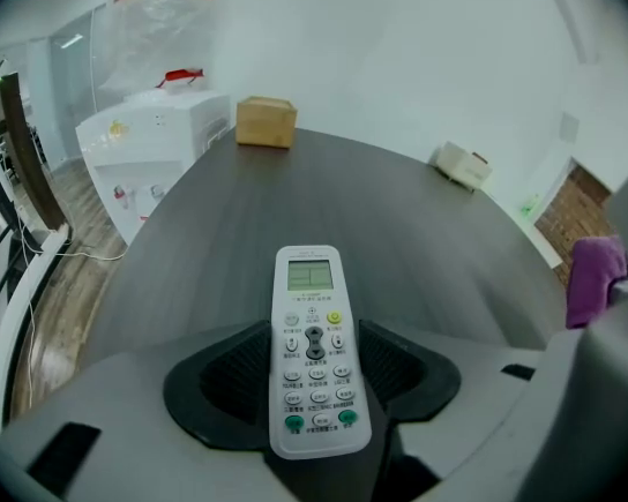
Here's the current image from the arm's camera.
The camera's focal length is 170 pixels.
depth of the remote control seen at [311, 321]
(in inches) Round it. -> 4in
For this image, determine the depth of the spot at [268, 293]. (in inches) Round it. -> 5in
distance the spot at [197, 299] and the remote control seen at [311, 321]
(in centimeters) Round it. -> 8cm
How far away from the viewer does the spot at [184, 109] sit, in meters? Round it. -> 0.19m
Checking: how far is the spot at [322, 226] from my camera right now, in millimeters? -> 186mm
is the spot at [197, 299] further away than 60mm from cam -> yep
